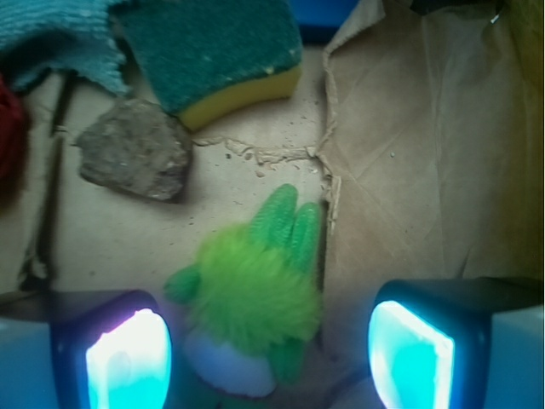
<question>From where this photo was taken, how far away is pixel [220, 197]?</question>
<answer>11.3 cm</answer>
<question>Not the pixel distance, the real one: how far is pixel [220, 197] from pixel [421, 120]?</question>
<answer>9.7 cm</answer>
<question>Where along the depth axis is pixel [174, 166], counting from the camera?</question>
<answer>8.8 cm</answer>
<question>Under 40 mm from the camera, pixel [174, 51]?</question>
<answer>nope</answer>
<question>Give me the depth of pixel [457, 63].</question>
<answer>11.8 cm</answer>
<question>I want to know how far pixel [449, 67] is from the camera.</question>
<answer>12.0 cm</answer>
